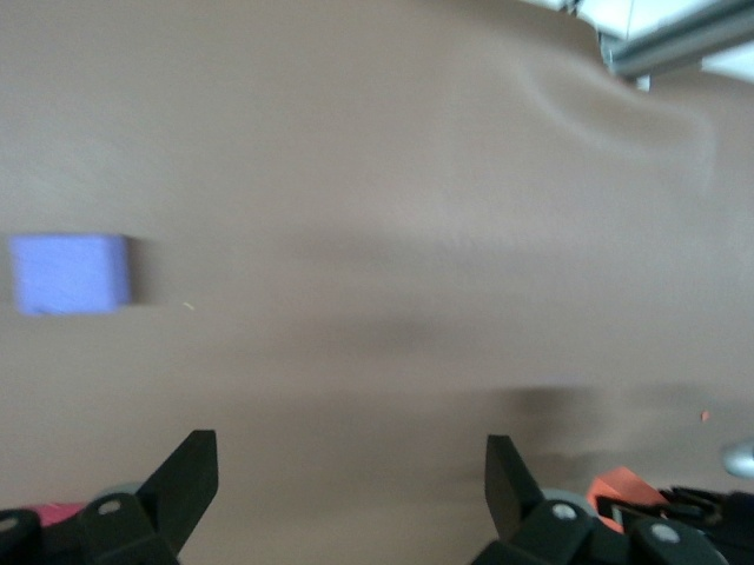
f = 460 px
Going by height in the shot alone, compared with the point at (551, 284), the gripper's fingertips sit lower.
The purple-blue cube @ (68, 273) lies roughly 12 in from the fingertips.
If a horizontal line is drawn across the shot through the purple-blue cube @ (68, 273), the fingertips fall below it.
